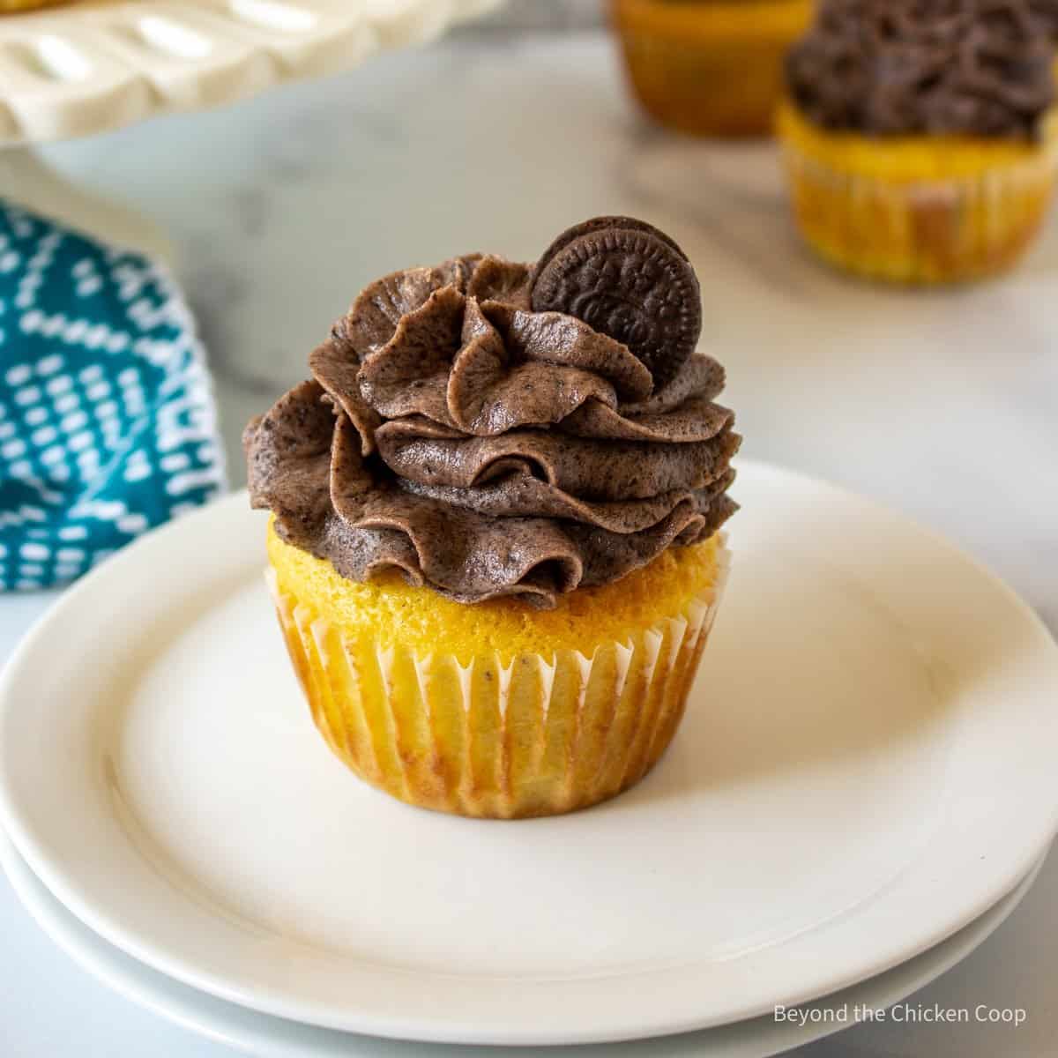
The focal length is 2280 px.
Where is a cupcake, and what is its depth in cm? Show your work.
Position in the image: (502, 522)
Endpoints: (448, 809), (570, 229)
Apparent span = √((570 - 448)² + (809 - 229)²) = 593 px
Actual span ≈ 8.7 cm
Distance from the camera = focal length · actual span / apparent span = 2280 · 8.7 / 593 = 33.5 cm
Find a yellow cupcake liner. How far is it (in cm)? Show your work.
Position in the image: (498, 711)
Endpoints: (311, 711), (682, 711)
Apparent span = 682 - 311 = 371 px
Actual span ≈ 5.6 cm
Distance from the camera = focal length · actual span / apparent span = 2280 · 5.6 / 371 = 34.4 cm
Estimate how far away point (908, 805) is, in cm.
33.4
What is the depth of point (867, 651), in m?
0.373
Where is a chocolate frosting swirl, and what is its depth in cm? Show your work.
Position in the image: (488, 441)
Endpoints: (252, 424), (726, 462)
Apparent span = √((726 - 252)² + (462 - 424)²) = 476 px
Actual span ≈ 6.9 cm
Distance from the camera = focal length · actual span / apparent span = 2280 · 6.9 / 476 = 33.1 cm
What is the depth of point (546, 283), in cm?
33.4
